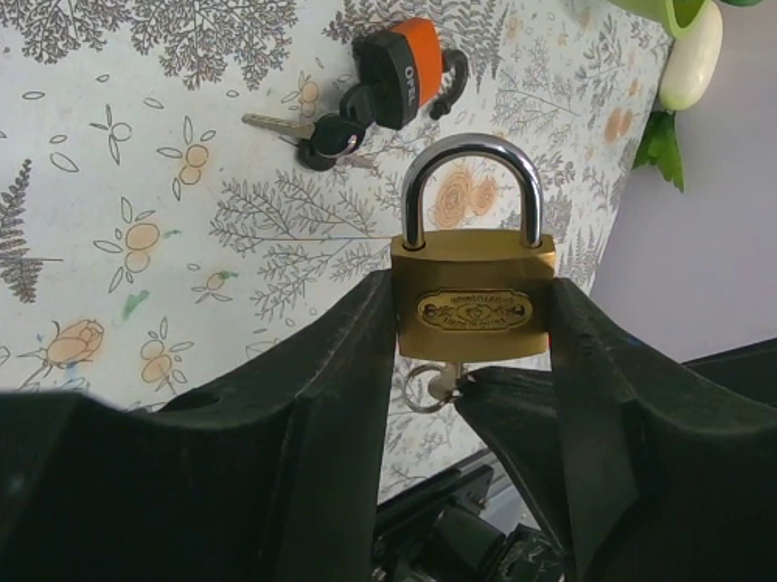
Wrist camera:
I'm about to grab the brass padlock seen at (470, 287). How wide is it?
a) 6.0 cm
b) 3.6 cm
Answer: b
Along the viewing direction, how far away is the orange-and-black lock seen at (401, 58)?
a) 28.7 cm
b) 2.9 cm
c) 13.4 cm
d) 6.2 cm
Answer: a
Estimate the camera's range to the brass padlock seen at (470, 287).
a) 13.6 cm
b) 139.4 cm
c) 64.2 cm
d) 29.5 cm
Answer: a
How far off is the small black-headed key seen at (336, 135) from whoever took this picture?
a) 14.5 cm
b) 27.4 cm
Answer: b
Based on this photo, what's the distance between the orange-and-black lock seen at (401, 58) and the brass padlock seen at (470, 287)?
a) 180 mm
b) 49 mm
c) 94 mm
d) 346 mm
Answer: a
